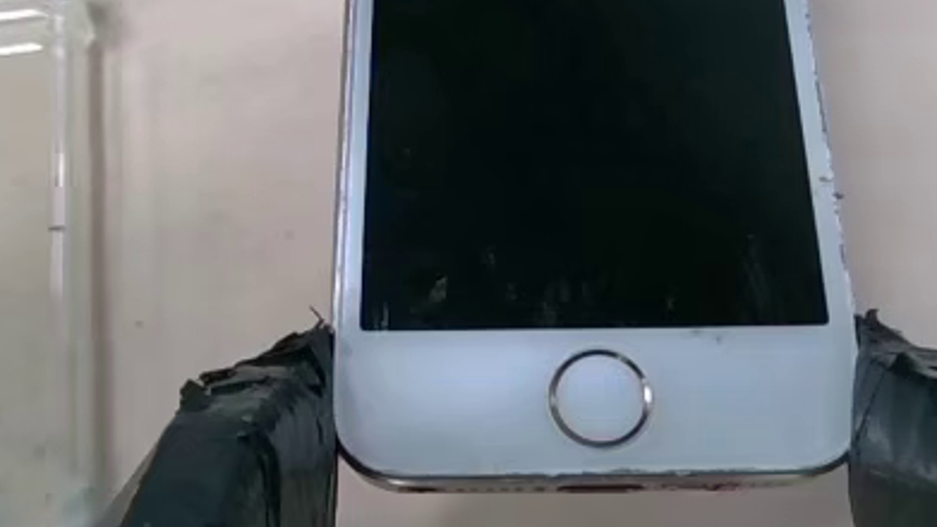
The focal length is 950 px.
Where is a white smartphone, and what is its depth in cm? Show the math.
Position in the image: (593, 291)
Edge pixels: (346, 107), (820, 107)
Size in pixels = 820 - 346 = 474 px
Real size ≈ 5.2 cm
Depth = focal length × real size / size in pixels = 950 × 5.2 / 474 = 10.4 cm
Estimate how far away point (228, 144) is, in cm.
16.6
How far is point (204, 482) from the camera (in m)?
0.067
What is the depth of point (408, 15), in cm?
10.7
